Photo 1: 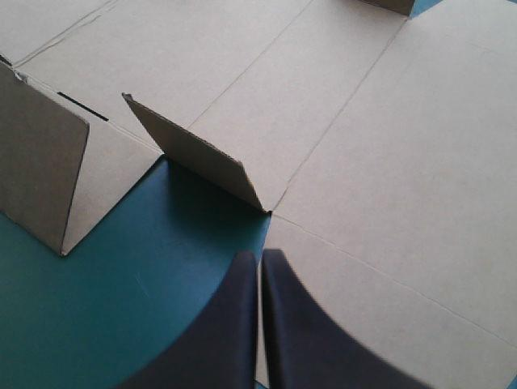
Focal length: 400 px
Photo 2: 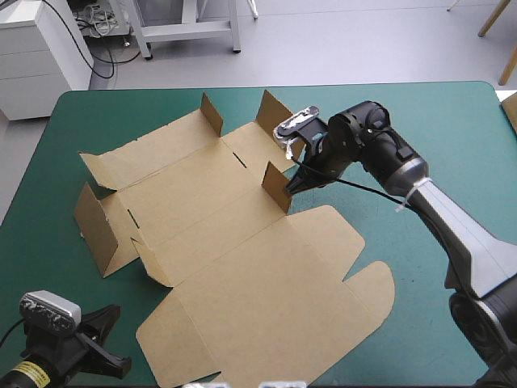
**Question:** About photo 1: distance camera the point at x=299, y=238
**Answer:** Looks like 11.6 in.

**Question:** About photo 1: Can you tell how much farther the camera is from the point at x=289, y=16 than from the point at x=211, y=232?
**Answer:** Roughly 4.8 in.

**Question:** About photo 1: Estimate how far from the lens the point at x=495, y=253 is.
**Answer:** About 11.3 in from the camera.

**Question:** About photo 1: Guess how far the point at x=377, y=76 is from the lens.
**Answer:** Roughly 15.0 in.

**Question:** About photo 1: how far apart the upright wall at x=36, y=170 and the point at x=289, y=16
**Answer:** They're about 11.4 in apart.

